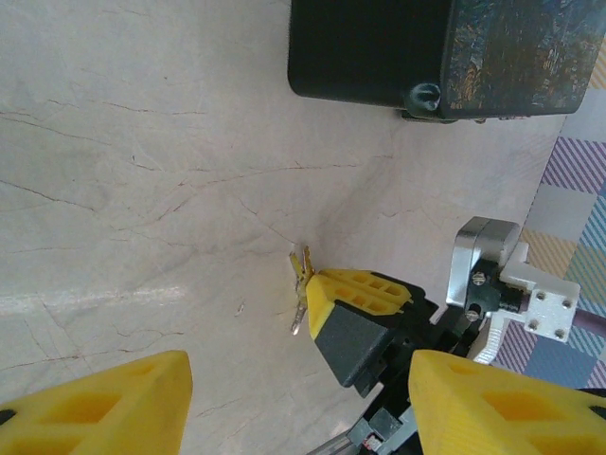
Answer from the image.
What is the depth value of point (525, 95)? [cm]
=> Approx. 20.0cm.
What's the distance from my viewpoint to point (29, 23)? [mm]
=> Approx. 117mm.
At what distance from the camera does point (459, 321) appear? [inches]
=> Approx. 8.4in.
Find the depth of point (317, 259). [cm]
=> Approx. 26.3cm.
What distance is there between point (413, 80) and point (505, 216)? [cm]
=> Approx. 48.7cm.
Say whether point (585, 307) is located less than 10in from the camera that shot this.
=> Nope.
